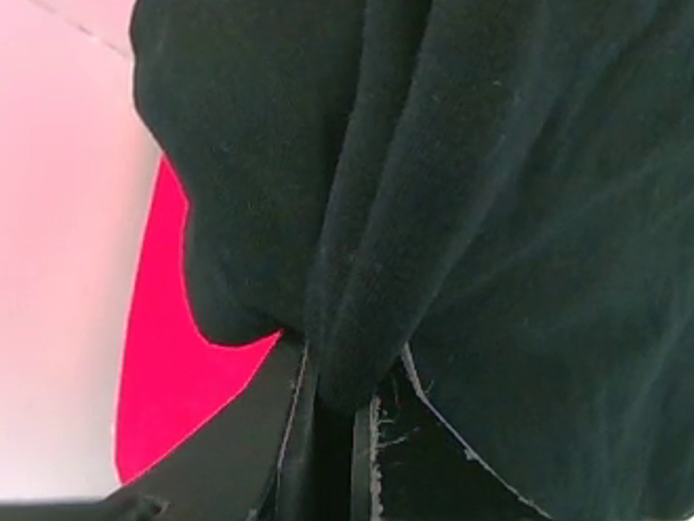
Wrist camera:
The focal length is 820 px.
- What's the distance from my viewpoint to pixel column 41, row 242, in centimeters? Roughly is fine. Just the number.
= 42
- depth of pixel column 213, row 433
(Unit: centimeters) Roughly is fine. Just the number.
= 9
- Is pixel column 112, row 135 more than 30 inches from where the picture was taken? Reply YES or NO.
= NO
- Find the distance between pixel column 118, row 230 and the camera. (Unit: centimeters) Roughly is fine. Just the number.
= 47
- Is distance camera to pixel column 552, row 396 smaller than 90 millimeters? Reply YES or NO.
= NO
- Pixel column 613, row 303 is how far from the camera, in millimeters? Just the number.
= 184
